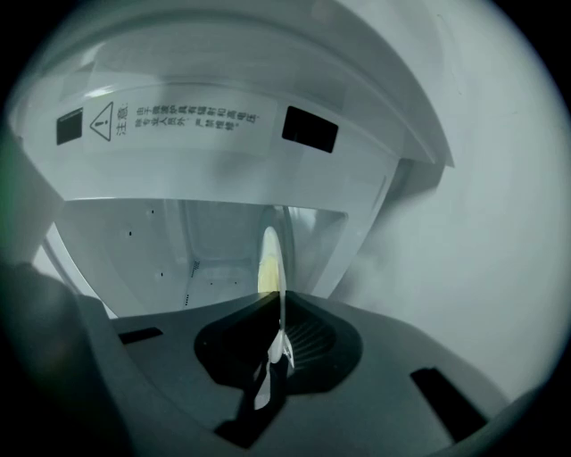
Along the camera's viewing axis, the warning sticker near <177, 120> is 2.9 centimetres out.
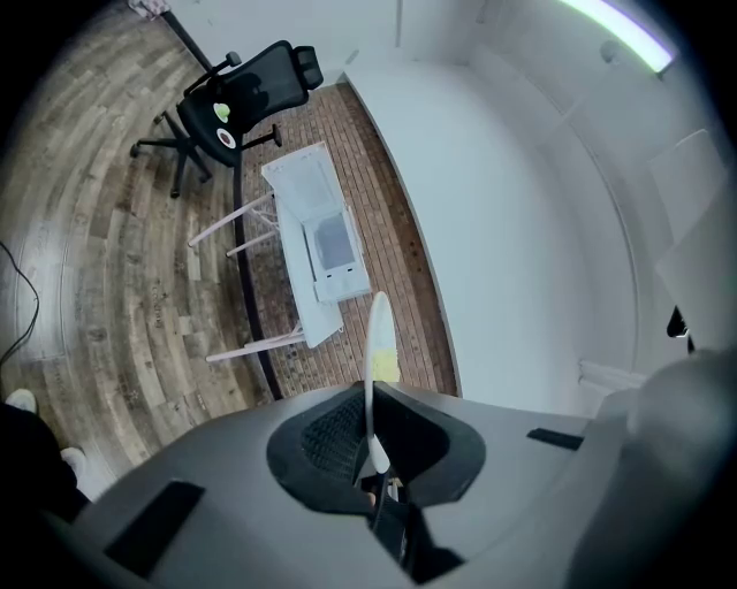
Along the camera's viewing axis, pixel <318, 150> is 47.9 centimetres out.
